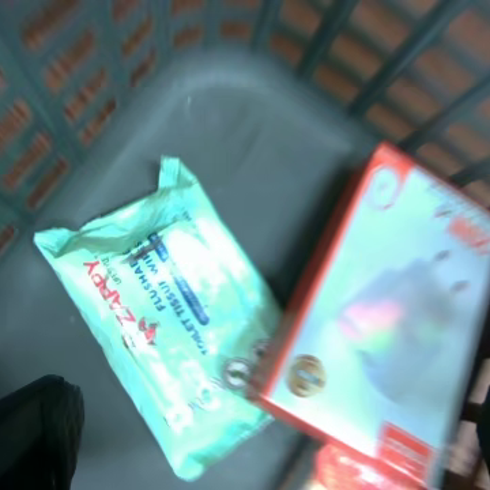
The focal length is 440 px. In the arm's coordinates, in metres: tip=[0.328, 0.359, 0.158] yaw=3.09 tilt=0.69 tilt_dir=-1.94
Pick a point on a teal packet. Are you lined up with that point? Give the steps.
Teal packet: pixel (161, 279)
Where the gripper would land if lowered vertically: (212, 365)
Error right in the image ≈ -0.026 m
Error up in the image ≈ 0.038 m
Image right, in the arm's axes = (cos(yaw), sin(yaw)) = (cos(3.09), sin(3.09)) = (-0.999, 0.052)
Image up, in the arm's axes = (-sin(yaw), cos(yaw)) = (-0.052, -0.999)
Move = error right × image right + error up × image up = -0.026 × (-0.999, 0.052) + 0.038 × (-0.052, -0.999) = (0.024, -0.039) m
Target = tip + move = (0.328, 0.359) + (0.024, -0.039) = (0.352, 0.320) m
Length of the move = √(0.024² + (-0.039)²) = 0.046 m
Lined up (within 0.02 m)? 0.046 ≥ 0.02, so no
